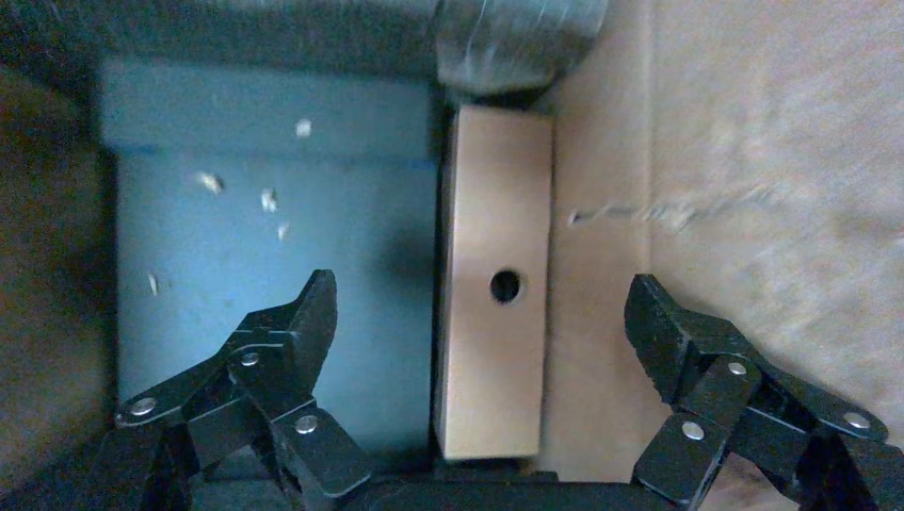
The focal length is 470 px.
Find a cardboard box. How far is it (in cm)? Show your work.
Location: (493, 282)
Edges: (486, 457), (501, 110)
Size in pixels = sqrt((501 - 486)^2 + (457 - 110)^2) = 347 px
Actual size: about 16.2 cm
Depth = focal length * actual size / size in pixels = 470 * 16.2 / 347 = 21.9 cm
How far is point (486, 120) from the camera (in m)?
0.207
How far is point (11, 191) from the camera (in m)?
0.209
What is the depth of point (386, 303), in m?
0.241
